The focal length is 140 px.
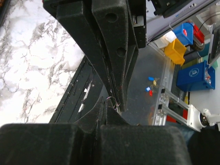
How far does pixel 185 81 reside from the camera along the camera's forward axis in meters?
2.242

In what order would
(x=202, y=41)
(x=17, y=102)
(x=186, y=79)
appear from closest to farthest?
1. (x=17, y=102)
2. (x=202, y=41)
3. (x=186, y=79)

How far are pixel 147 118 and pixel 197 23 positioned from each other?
1.886 feet

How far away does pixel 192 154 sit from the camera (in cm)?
83.5

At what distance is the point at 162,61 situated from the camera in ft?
3.078

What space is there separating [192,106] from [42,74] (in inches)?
37.31

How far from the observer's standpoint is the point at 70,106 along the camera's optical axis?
0.549 meters

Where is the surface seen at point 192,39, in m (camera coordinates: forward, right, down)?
(1.002, 0.612, -0.337)

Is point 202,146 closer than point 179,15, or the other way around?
point 179,15

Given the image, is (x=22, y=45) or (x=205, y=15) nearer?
(x=22, y=45)

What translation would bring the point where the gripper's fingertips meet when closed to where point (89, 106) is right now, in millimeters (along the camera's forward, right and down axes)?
(435, -86, 76)

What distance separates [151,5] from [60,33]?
392 millimetres

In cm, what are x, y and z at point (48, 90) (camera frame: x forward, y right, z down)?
(51.5, -24.1, 2.5)

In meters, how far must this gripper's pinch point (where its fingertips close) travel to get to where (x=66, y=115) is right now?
0.434

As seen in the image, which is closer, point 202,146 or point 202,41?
point 202,146

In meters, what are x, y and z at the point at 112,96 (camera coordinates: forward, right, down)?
(0.151, 0.001, 0.014)

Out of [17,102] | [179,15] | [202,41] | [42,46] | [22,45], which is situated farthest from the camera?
[202,41]

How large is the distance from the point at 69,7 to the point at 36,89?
481 millimetres

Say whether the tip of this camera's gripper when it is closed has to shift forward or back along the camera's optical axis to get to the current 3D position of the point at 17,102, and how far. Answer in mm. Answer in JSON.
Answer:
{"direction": "forward", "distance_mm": 306}

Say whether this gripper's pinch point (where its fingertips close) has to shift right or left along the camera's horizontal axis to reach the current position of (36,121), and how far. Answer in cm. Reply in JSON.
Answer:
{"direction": "left", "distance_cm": 26.0}

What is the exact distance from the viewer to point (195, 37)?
50.47 inches

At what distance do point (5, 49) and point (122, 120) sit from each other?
0.556 meters

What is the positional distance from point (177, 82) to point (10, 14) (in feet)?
8.085

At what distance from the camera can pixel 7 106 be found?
439mm

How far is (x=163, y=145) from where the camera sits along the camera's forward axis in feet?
0.098

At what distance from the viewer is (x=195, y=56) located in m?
2.300

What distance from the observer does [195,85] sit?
2171mm
